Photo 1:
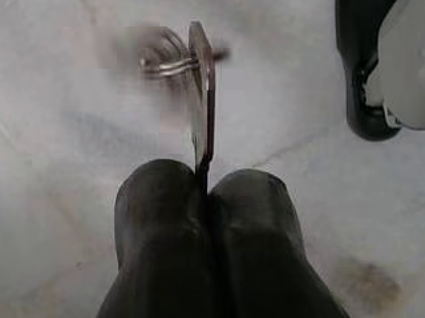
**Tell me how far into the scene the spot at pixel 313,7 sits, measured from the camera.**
61.0 centimetres

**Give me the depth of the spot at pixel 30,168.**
70.4 centimetres

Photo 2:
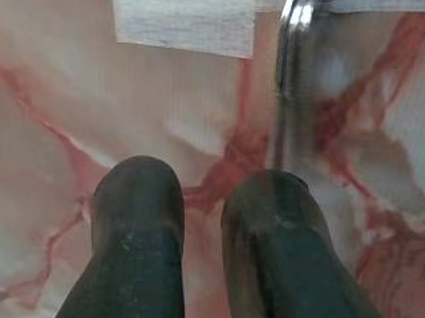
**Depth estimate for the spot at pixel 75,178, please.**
16.2 centimetres

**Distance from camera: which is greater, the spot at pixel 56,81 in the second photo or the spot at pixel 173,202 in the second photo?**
the spot at pixel 56,81 in the second photo

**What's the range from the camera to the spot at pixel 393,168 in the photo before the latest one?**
65.4 centimetres

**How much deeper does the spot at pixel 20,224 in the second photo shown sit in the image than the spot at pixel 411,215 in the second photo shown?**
4.3 centimetres

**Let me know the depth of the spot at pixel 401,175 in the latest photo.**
13.2 centimetres

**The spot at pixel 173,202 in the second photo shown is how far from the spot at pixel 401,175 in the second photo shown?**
6.2 centimetres

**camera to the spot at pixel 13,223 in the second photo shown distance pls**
18.2 centimetres

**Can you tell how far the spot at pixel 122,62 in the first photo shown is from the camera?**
64.8 centimetres

